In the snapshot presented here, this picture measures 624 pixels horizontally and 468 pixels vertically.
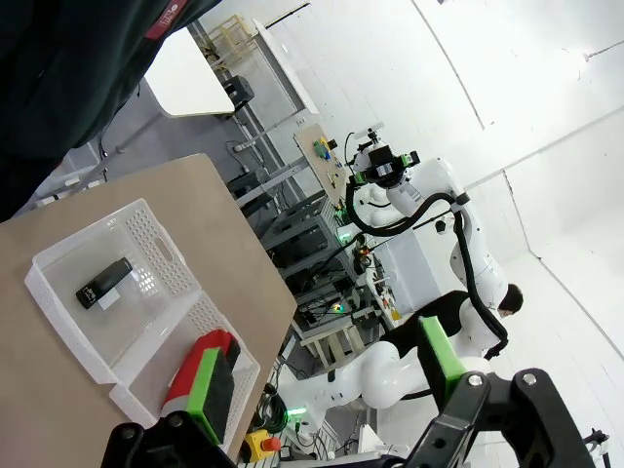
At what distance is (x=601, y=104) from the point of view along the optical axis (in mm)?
3246

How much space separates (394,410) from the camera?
3.02 m

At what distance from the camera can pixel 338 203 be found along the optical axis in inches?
104.98

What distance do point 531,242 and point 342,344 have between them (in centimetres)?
298.2

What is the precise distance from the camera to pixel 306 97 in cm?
334.6

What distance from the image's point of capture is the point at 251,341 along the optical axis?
2.816 ft

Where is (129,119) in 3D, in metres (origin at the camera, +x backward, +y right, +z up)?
(-2.132, -1.271, 0.832)

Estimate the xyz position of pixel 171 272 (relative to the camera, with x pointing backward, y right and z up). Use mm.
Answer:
(-654, -277, -65)

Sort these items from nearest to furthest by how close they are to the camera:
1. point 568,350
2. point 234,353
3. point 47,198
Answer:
1. point 234,353
2. point 47,198
3. point 568,350

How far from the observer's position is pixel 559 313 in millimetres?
2866

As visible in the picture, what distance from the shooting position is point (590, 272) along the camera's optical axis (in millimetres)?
3009

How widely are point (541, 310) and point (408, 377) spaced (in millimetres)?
3081

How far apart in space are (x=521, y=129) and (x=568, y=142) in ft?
2.40

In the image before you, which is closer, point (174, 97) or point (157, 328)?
point (157, 328)

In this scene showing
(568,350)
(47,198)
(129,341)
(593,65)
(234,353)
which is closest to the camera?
(129,341)

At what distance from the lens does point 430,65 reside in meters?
3.68

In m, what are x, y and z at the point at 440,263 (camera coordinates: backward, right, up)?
(-4.174, 1.573, -0.299)

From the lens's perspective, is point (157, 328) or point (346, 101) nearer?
point (157, 328)

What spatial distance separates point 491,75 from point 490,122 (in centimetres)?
58.5

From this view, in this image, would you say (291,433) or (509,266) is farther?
(509,266)

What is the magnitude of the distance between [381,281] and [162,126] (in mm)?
2098

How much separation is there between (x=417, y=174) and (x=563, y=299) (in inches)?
128.09

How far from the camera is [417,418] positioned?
276.0 cm
